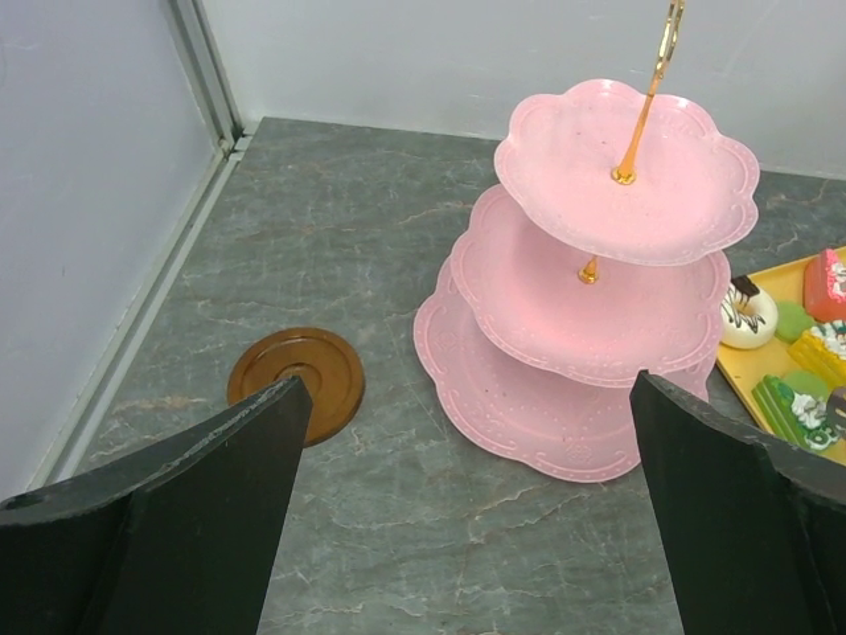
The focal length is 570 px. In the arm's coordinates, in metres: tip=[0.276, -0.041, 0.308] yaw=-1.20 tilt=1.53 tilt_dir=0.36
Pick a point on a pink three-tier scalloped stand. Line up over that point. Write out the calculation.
Pink three-tier scalloped stand: at (536, 343)
Going straight down, the gripper lands at: (450, 611)
Gap right in the picture ≈ 0.053 m
Gap up in the picture ≈ 0.145 m
Picture right, in the arm's axes = (cos(yaw), sin(yaw)) = (cos(-1.20), sin(-1.20)) = (0.362, -0.932)
Picture up, in the arm's axes = (-sin(yaw), cos(yaw)) = (0.932, 0.362)
Move = gap right · picture right + gap up · picture up = 0.053 · (0.362, -0.932) + 0.145 · (0.932, 0.362) = (0.154, 0.003) m
New position = tip + move = (0.276, -0.041) + (0.154, 0.003) = (0.430, -0.038) m
Distance to move = √(0.154² + 0.003²) = 0.154 m
Already lined up (within 0.02 m)? 0.154 ≥ 0.02, so no
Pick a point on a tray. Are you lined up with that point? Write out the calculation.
Tray: at (598, 331)
Going straight down, the gripper lands at: (450, 611)
Gap right in the picture ≈ 0.099 m
Gap up in the picture ≈ 0.160 m
Picture right, in the arm's axes = (cos(yaw), sin(yaw)) = (cos(-1.20), sin(-1.20)) = (0.362, -0.932)
Picture up, in the arm's axes = (-sin(yaw), cos(yaw)) = (0.932, 0.362)
Move = gap right · picture right + gap up · picture up = 0.099 · (0.362, -0.932) + 0.160 · (0.932, 0.362) = (0.185, -0.034) m
New position = tip + move = (0.276, -0.041) + (0.185, -0.034) = (0.461, -0.075) m
Distance to move = √(0.185² + (-0.034)²) = 0.188 m
Lined up (within 0.02 m)? 0.188 ≥ 0.02, so no
